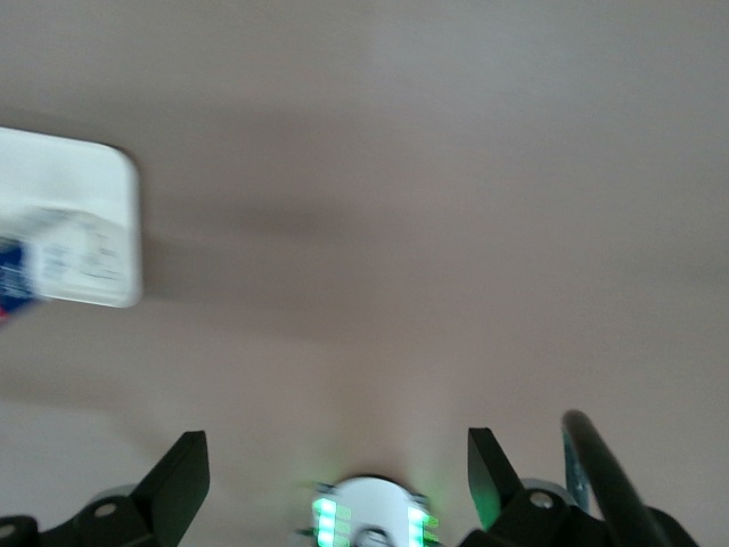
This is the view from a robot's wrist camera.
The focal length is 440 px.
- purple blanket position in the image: Purple blanket not visible.
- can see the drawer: No.
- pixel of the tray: <71, 171>
